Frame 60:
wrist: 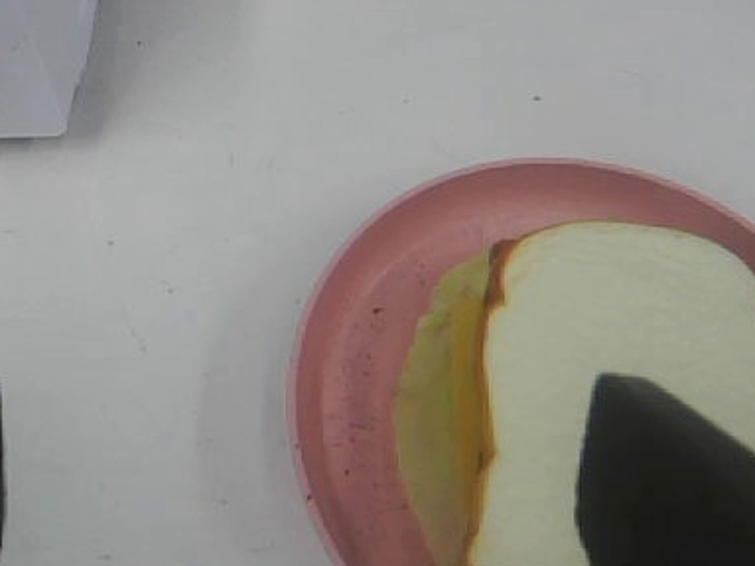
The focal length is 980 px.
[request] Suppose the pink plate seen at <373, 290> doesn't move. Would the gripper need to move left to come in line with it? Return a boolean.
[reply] false
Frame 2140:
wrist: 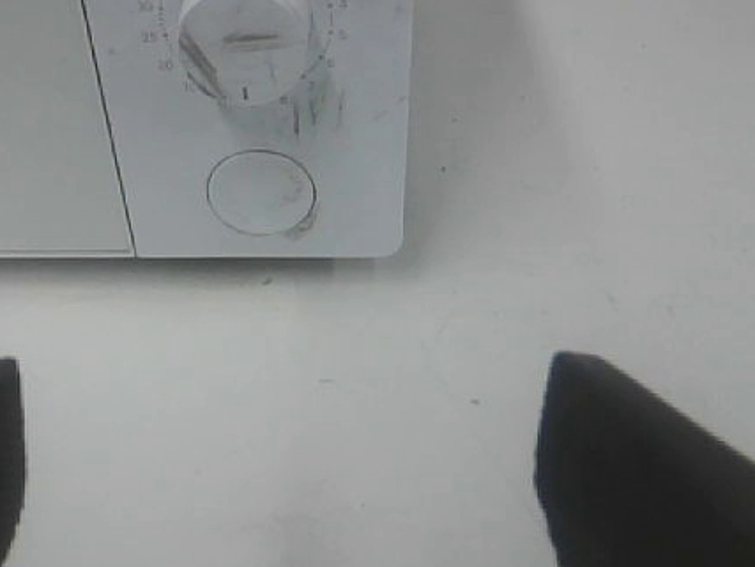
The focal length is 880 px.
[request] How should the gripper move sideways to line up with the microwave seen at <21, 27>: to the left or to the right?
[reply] left
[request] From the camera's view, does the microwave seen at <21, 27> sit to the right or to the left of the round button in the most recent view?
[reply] left
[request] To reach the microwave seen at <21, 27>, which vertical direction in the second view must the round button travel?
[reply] up
